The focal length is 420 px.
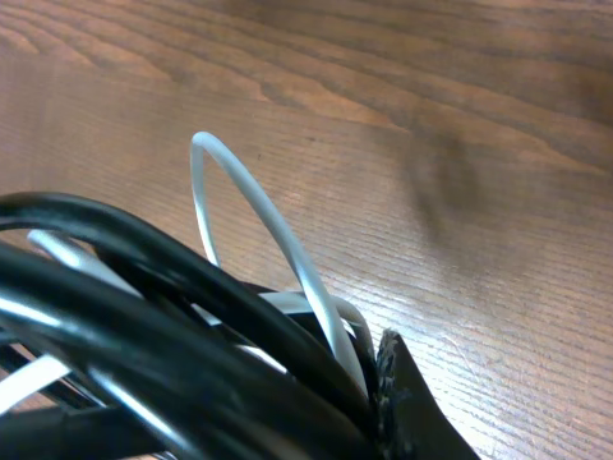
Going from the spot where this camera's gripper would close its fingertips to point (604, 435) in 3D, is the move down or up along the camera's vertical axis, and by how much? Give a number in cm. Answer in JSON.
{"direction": "down", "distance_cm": 6.2}

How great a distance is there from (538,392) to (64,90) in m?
0.410

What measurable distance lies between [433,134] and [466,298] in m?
0.091

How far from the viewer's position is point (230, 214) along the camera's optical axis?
282mm

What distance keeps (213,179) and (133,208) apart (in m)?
0.075

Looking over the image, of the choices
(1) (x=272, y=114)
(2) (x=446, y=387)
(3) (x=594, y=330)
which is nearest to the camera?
(3) (x=594, y=330)

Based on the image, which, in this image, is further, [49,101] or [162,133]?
[49,101]

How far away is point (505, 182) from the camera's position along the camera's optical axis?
0.681 feet

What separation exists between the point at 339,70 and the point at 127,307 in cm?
22.3

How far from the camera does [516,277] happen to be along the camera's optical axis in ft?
0.664

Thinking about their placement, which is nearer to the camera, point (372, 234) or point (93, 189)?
point (372, 234)

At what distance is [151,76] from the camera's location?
1.055ft

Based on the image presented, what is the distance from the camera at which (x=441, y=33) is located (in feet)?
0.744

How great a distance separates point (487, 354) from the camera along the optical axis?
206mm

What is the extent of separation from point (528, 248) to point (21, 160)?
0.411m

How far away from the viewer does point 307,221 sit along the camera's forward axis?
25.6cm

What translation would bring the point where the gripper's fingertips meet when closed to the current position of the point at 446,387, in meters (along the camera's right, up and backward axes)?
(0.066, -0.049, -0.120)

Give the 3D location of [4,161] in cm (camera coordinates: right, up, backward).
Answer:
(-27.0, 6.1, -39.4)

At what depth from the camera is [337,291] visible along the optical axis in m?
0.245

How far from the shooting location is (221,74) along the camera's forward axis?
29.2 centimetres

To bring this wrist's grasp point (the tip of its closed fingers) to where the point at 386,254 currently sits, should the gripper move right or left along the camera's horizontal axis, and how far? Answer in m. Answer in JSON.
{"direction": "right", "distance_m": 0.038}

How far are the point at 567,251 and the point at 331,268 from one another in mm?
126

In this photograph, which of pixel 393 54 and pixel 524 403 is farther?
pixel 393 54

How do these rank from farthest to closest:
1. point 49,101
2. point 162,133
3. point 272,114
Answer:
1. point 49,101
2. point 162,133
3. point 272,114

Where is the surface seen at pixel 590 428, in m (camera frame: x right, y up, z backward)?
(0.134, -0.094, -0.184)

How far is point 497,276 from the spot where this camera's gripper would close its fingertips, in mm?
144

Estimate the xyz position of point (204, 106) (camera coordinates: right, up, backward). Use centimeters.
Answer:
(-7.0, 8.6, -29.7)
